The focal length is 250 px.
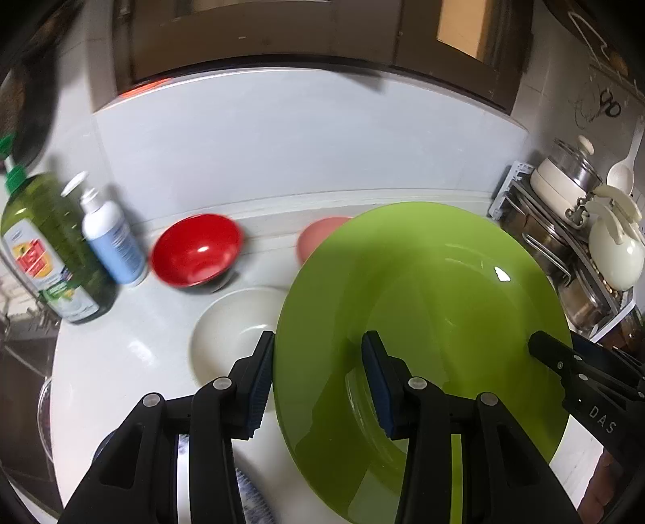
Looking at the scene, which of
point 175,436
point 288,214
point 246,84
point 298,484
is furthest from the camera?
point 288,214

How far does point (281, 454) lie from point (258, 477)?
34 millimetres

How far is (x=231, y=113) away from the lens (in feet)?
0.725

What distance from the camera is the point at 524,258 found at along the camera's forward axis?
0.133m

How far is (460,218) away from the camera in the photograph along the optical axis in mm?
146

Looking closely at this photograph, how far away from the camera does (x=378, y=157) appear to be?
12.62 inches

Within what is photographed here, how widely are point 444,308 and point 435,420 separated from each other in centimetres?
9.3

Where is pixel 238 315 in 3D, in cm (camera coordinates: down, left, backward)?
(4.2, 8.3, -24.1)

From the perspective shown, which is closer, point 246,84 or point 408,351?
point 408,351

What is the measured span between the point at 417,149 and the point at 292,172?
19.3 centimetres

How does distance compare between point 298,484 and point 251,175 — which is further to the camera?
point 251,175

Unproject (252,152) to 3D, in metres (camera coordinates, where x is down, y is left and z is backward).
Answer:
(-0.148, 0.081, -0.268)

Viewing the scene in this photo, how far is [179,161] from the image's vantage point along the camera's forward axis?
0.243 meters

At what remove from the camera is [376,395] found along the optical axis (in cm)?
8.3

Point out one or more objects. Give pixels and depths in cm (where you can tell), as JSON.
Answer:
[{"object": "red bowl", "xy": [194, 250], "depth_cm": 29.9}, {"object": "pink bowl", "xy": [318, 238]}, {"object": "green plate", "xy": [423, 306], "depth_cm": 13.5}, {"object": "white bowl", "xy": [234, 326], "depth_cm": 24.1}, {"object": "pale kitchen counter", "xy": [121, 354], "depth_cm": 21.9}]

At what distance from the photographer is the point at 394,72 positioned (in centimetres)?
25.9

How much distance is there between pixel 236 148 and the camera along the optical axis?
0.257 m

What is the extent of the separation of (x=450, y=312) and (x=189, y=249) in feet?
0.996
